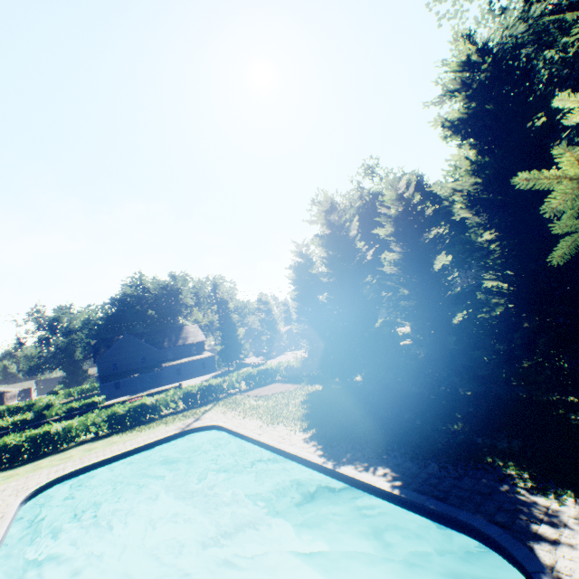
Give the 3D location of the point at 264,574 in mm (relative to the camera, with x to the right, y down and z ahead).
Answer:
(-804, 9199, 9359)

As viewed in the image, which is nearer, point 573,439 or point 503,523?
point 503,523

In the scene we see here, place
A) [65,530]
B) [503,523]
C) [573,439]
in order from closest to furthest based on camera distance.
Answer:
[503,523] < [573,439] < [65,530]

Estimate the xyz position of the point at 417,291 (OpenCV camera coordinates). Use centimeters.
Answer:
(707, 12, 1600)

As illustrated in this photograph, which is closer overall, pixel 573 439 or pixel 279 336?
pixel 573 439

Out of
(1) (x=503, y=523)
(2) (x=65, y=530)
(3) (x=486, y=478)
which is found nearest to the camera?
(1) (x=503, y=523)

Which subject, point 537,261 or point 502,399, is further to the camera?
point 502,399

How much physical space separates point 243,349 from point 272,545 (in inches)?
2004

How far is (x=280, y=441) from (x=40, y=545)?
12.8 m

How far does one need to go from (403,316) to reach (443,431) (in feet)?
21.1

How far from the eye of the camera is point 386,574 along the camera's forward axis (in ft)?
27.0

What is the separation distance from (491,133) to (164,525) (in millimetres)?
23322

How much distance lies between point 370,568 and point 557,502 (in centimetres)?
540

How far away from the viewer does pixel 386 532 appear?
8609mm

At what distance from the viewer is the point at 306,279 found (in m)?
23.4

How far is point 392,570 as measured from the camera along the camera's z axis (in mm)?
8320

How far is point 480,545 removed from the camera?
6453 millimetres

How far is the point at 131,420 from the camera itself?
968 inches

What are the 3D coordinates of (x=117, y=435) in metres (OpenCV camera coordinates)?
(-13.12, 11.12, 22.03)

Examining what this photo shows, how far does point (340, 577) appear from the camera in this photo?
8500 millimetres

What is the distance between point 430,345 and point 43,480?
71.1 ft

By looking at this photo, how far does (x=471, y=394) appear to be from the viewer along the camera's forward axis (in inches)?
579

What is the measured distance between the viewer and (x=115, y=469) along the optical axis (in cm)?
1719
